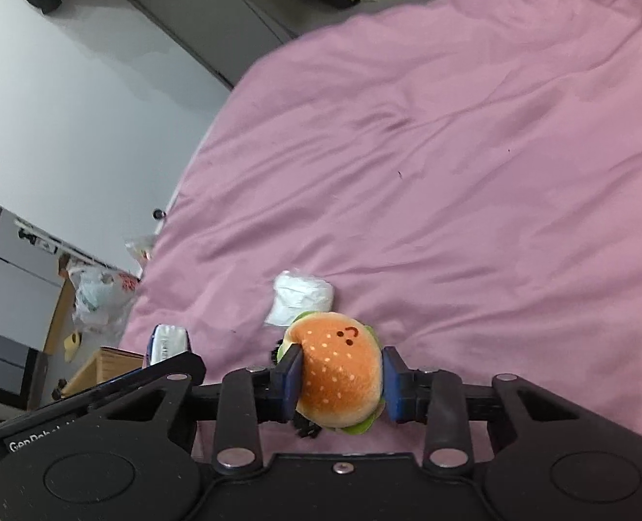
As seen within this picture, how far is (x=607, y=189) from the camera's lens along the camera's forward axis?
161 mm

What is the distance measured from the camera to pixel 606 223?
0.156 m

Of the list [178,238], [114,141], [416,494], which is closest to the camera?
[416,494]

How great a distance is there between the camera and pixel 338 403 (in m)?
0.124

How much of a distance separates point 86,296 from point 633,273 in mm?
1467

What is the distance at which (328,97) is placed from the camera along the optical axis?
355mm

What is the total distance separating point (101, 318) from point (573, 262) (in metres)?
1.438

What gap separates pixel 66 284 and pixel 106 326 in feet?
3.888

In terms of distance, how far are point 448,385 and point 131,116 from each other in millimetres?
1467

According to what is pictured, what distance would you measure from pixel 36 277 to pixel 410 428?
256.7cm

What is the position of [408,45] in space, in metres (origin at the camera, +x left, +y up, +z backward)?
(-0.085, 0.220, -0.315)

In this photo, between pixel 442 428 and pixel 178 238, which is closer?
pixel 442 428

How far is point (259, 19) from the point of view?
3.406 feet

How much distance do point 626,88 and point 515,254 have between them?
6.19 inches

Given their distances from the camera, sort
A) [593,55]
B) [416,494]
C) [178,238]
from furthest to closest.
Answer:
[178,238], [593,55], [416,494]

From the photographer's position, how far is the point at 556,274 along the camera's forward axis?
0.167m

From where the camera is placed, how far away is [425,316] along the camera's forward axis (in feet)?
0.675

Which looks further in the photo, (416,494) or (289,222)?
(289,222)

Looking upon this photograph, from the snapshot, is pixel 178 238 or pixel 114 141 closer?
pixel 178 238

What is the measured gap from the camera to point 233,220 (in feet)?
1.212

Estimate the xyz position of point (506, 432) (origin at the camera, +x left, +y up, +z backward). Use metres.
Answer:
(-0.041, -0.039, -0.068)

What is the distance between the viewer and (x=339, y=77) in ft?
1.174

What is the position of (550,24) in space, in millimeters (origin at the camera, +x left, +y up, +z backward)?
(-198, 213, -222)
